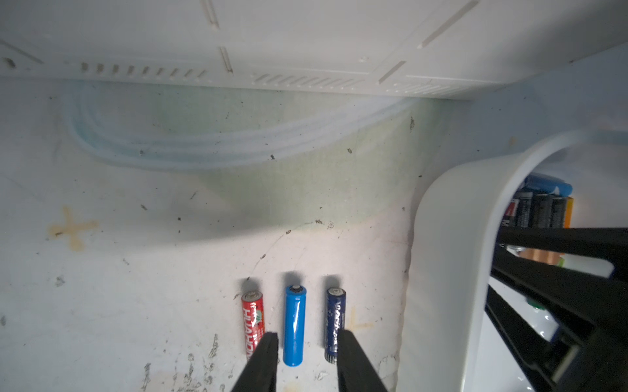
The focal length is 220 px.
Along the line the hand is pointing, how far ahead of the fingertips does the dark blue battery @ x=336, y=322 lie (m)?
0.037

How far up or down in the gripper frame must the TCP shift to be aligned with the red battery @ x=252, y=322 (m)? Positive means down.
0.033

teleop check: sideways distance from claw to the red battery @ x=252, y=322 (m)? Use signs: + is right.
-0.034

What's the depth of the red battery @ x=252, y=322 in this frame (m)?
0.137

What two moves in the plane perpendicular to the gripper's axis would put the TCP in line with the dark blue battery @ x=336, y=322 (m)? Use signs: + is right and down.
(0.019, 0.043)

